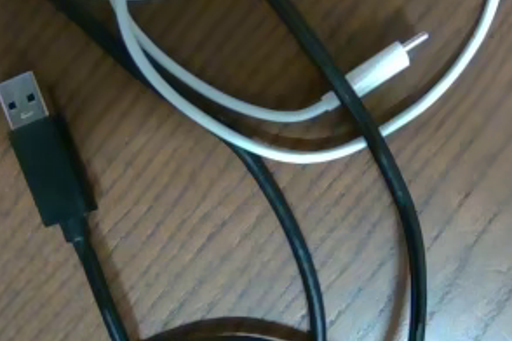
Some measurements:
Tell me how long the black USB plug near (35, 134) is, end to end. Tell me briefly.
1.8 inches, roughly.
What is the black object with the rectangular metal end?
It is a USB plug on the end of a black cable.
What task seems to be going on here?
It may be sorting or picking up cables, though no action is clearly under way.
Give me the range from the camera to the black USB plug near (35, 134). Tell me briefly.
5.8 inches from the camera.
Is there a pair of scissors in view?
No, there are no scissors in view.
